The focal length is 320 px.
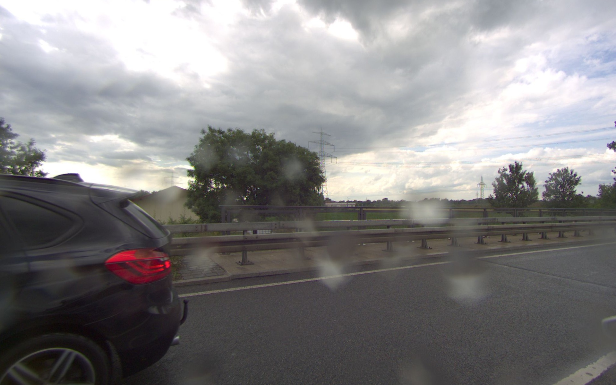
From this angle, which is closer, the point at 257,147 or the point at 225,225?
the point at 225,225

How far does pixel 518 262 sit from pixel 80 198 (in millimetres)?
8315

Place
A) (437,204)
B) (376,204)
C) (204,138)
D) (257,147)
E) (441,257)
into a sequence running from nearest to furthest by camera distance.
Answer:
(441,257) → (376,204) → (437,204) → (204,138) → (257,147)

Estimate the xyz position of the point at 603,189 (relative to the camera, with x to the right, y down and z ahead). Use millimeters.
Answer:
(66899, -1097, 71948)

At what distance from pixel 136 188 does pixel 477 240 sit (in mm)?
10600

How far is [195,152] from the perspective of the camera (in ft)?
92.2

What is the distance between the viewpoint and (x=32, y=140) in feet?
75.9

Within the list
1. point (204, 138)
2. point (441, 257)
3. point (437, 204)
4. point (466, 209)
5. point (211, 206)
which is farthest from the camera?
point (204, 138)

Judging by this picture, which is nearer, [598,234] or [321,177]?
[598,234]

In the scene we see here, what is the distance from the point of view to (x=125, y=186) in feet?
7.31

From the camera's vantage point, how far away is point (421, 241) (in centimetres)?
918

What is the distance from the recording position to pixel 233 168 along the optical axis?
25010mm

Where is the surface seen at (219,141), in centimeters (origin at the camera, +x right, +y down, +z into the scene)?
(-753, -427, 2634)

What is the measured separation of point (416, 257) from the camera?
7.77 metres

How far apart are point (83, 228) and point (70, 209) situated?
0.18 metres

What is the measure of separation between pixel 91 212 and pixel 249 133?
1039 inches

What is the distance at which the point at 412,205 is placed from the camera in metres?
10.4

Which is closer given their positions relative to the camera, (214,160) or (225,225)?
(225,225)

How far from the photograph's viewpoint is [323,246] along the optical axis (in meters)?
8.38

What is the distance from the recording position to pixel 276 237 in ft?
21.8

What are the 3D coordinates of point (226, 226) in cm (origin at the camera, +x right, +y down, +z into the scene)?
(-63, 23, 238)

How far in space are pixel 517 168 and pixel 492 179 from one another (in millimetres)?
3576

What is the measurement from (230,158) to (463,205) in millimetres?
19583
